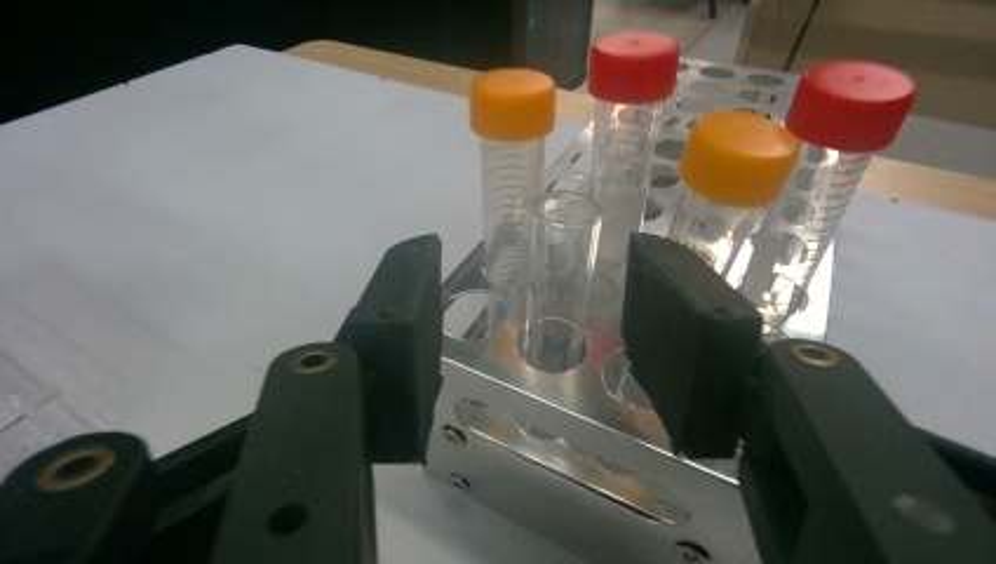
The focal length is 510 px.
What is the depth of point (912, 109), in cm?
118.3
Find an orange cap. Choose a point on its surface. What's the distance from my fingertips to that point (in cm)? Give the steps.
Where the fingertips would meet: pixel (537, 311), depth ≈ 11.2 cm
Orange cap: pixel (513, 92), depth ≈ 11.7 cm
Ahead = object depth − fingertip depth = 11.7 − 11.2 = 0.5 cm
Right of the fingertips ≈ -0.5 cm
Down from the fingertips ≈ -5.0 cm
Straight-line distance = √(ahead² + right² + down²) = √(0.5² + (-0.5)² + (-5.0)²) = 5.0 cm
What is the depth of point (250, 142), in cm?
37.4
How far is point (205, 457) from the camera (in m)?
0.07
